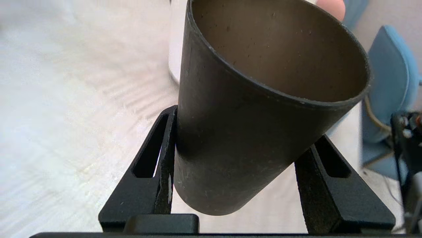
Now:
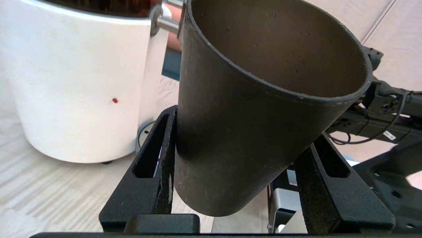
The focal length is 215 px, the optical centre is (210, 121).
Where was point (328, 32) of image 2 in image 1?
on the gripper
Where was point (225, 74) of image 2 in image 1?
on the gripper
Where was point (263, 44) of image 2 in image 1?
moved
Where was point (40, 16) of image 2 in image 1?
out of view
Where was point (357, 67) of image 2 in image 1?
on the gripper
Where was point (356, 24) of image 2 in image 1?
out of view
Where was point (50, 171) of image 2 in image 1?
hidden
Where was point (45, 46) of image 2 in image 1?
out of view
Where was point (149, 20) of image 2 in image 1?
out of view
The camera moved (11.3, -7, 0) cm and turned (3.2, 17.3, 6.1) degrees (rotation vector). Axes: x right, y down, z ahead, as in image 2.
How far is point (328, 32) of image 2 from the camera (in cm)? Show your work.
In image 1: it moves with the camera, so can't triangulate
Depth: about 9.6 cm
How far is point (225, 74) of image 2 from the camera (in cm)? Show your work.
In image 1: it moves with the camera, so can't triangulate
Depth: about 6.0 cm
